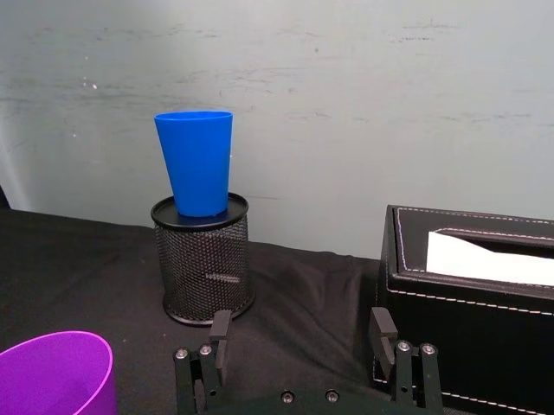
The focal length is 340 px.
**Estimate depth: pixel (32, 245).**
43.9 centimetres

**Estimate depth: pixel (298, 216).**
74.5 centimetres

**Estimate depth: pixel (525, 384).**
19.7 centimetres

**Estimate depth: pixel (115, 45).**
71.2 centimetres

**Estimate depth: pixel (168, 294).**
30.5 centimetres

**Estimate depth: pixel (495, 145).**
59.5 centimetres

